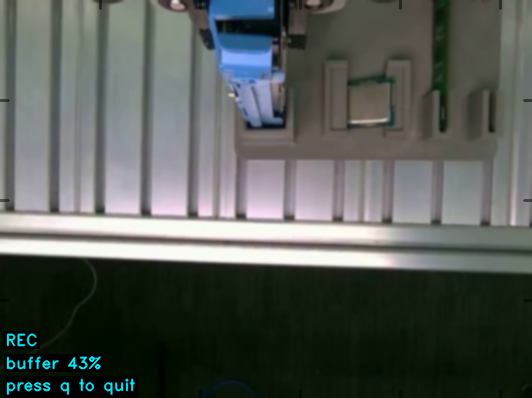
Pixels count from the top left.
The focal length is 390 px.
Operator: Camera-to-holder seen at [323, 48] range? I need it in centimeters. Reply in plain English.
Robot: The holder seen at [323, 48] sits about 30 centimetres away.
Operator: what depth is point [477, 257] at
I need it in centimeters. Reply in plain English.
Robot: About 30 centimetres from the camera.
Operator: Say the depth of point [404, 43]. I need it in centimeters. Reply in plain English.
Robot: I'd estimate 29 centimetres.
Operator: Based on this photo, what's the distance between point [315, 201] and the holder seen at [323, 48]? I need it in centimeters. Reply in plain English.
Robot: The distance is about 12 centimetres.
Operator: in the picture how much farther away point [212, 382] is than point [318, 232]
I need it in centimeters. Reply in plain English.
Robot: Close to 84 centimetres.
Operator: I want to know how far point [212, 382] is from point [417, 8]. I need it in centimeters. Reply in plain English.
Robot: 114 centimetres or so.
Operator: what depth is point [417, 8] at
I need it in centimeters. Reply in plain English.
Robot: 29 centimetres or so.
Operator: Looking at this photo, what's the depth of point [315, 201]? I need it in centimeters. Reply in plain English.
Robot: I'd estimate 31 centimetres.
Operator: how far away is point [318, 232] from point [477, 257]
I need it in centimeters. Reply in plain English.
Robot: Best guess: 13 centimetres.
